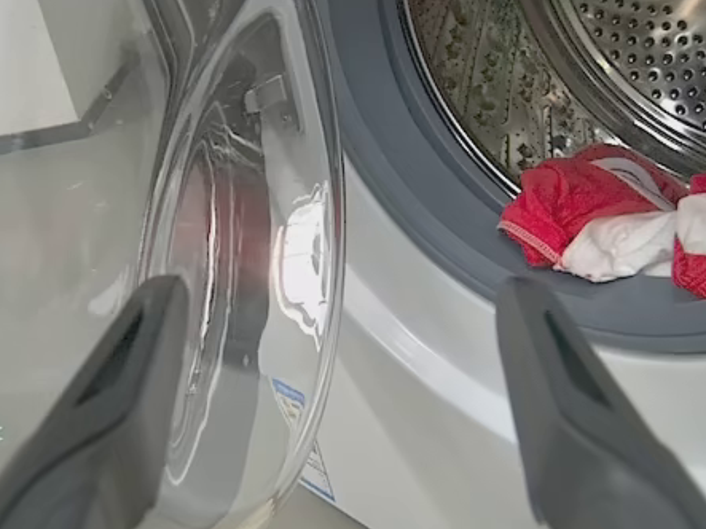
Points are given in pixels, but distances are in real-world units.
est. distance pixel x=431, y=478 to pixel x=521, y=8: 40.4 centimeters
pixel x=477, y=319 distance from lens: 47.5 centimeters
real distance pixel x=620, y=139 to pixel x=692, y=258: 34.4 centimeters
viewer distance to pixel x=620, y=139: 70.0 centimeters
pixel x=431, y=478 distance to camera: 56.8 centimeters
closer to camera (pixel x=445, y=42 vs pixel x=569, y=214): pixel x=569, y=214
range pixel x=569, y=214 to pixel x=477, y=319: 8.2 centimeters
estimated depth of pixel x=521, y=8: 67.9 centimeters
